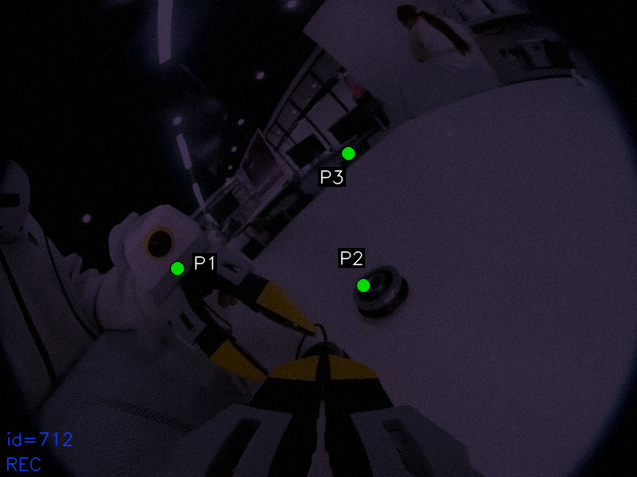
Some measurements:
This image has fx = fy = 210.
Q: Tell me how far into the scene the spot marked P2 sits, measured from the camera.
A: 16.7 centimetres
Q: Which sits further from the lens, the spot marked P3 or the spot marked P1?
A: The spot marked P3
